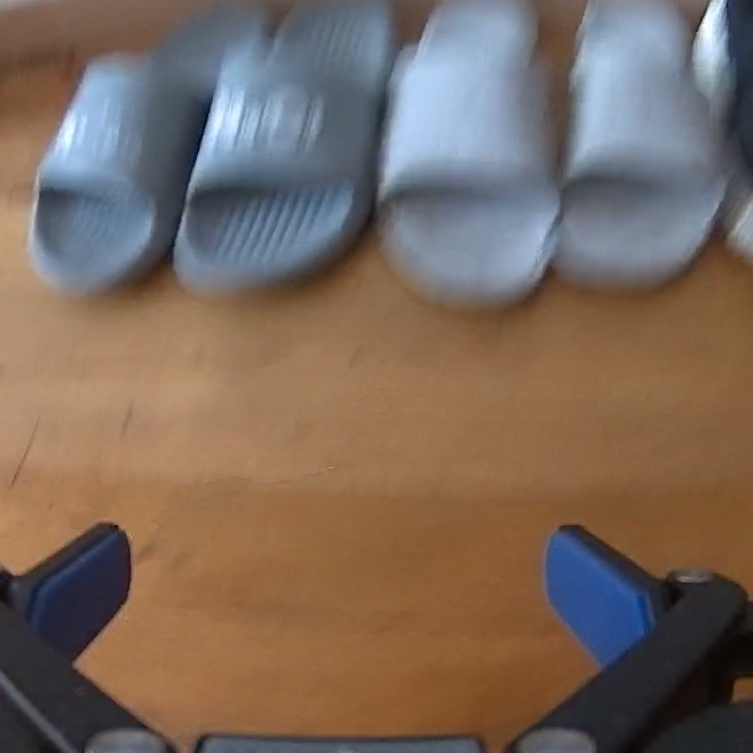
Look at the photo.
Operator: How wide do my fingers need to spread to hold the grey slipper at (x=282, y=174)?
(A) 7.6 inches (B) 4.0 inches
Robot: (B) 4.0 inches
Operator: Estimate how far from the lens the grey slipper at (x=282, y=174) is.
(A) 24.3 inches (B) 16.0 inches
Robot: (B) 16.0 inches
